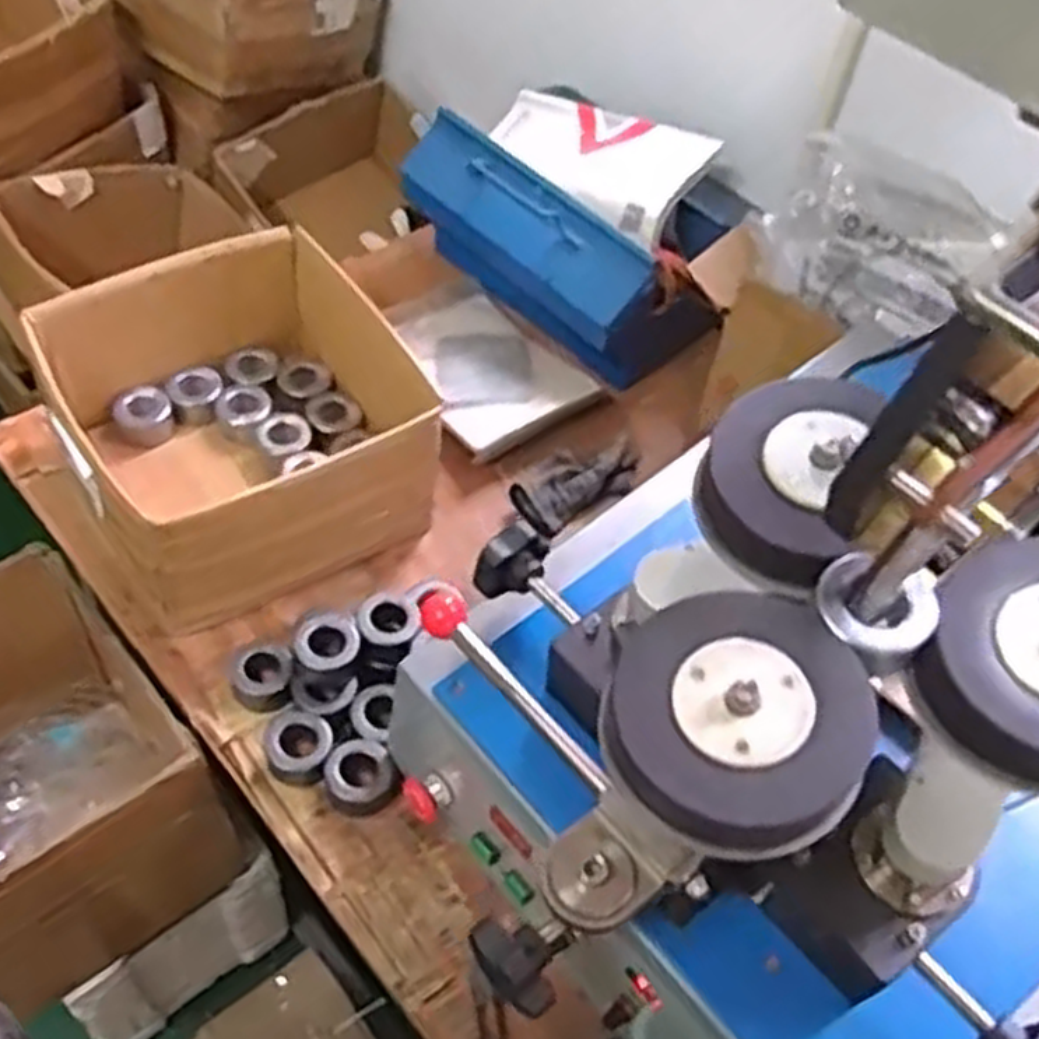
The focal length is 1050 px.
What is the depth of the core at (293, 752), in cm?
96.5
